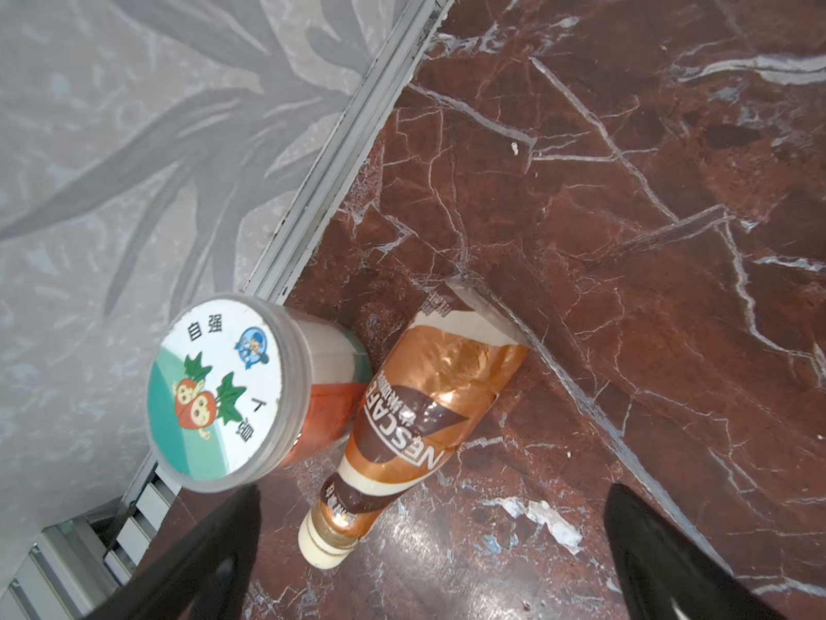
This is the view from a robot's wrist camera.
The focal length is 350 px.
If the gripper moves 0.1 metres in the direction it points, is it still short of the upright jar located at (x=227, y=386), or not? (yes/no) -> No.
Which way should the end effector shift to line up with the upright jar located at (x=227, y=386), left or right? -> Left.
